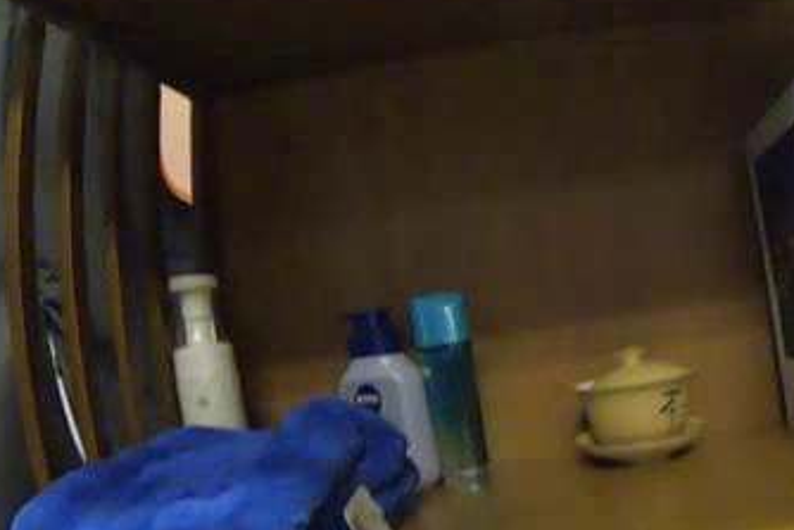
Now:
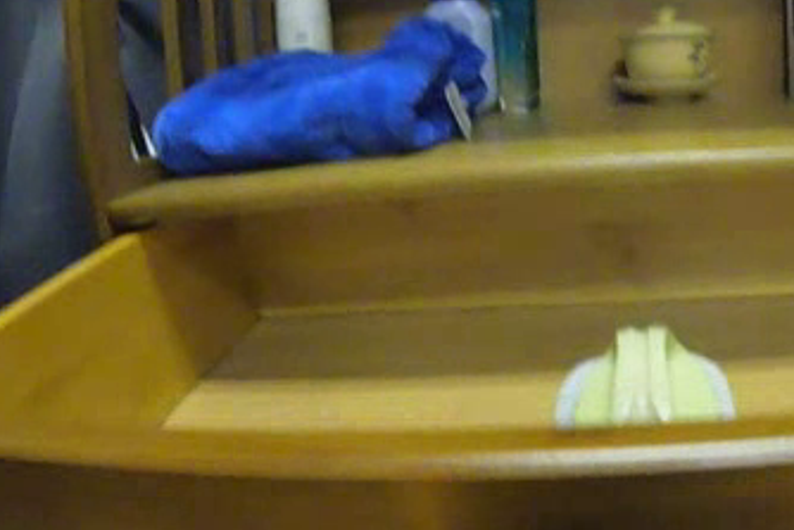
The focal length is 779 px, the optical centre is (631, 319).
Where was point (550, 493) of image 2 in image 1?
moved
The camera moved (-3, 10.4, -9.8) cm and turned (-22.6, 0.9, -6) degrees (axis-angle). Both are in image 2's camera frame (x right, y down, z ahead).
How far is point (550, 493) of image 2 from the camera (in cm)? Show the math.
In image 1: it moved, so can't triangulate
Estimated depth ~ 13.3 cm
